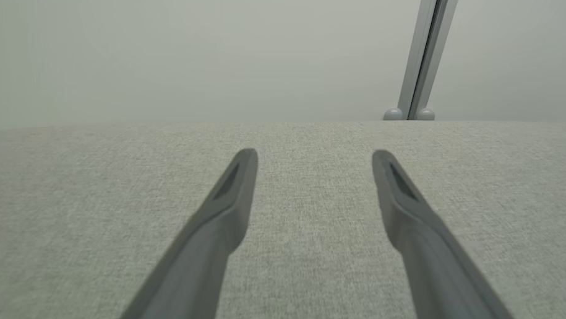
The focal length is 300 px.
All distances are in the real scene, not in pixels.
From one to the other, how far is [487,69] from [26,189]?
0.693m

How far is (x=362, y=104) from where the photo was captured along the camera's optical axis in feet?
1.948

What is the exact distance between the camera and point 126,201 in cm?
20.5

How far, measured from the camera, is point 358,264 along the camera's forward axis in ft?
0.509

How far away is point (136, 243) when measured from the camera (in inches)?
6.91

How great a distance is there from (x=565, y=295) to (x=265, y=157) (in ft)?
0.661

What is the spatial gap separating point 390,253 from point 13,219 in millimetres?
219

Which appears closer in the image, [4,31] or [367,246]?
[367,246]

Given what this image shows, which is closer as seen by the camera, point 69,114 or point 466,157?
point 466,157

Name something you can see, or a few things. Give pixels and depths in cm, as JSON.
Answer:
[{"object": "metal post", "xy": [432, 29], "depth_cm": 52.0}]

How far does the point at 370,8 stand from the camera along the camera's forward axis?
48.9 cm

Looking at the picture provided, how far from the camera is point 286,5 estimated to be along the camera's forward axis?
0.490 metres

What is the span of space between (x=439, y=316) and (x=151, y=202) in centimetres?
18.4

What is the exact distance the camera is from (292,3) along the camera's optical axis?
488 mm

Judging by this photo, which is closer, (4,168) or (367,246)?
(367,246)

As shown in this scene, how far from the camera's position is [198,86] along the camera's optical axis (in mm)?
578

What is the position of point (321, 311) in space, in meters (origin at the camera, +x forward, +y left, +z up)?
(0.137, -0.018, -0.067)

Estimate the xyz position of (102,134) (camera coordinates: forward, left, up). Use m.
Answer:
(0.291, 0.161, 0.022)
